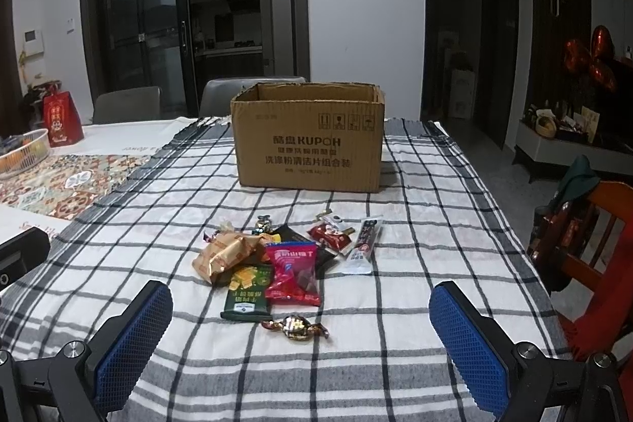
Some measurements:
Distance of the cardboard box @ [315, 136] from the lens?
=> Its depth is about 466 millimeters.
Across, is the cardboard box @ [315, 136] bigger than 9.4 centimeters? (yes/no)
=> Yes.
